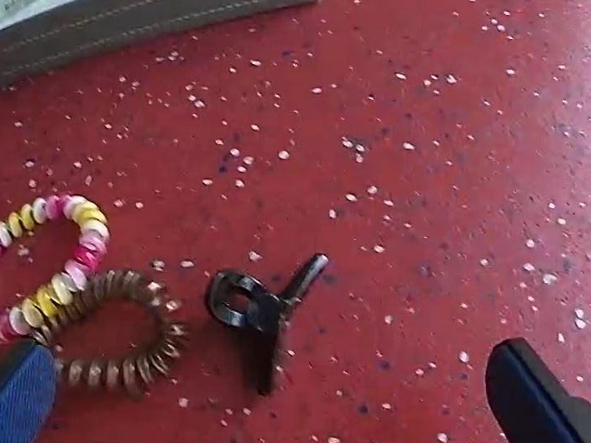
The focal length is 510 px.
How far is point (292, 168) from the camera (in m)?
0.18
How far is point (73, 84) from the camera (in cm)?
23.0
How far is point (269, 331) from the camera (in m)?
0.14
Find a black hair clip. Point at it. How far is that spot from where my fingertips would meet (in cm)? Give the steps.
Where the fingertips would meet: at (272, 340), depth ≈ 12.9 cm
Black hair clip: at (266, 316), depth ≈ 13.6 cm
Forward = object depth - fingertip depth = 13.6 - 12.9 = 0.7 cm
Right of the fingertips ≈ -0.2 cm
Down from the fingertips ≈ -0.5 cm
Distance = sqrt(forward^2 + right^2 + down^2) = sqrt(0.7^2 + (-0.2)^2 + (-0.5)^2) = 0.9 cm
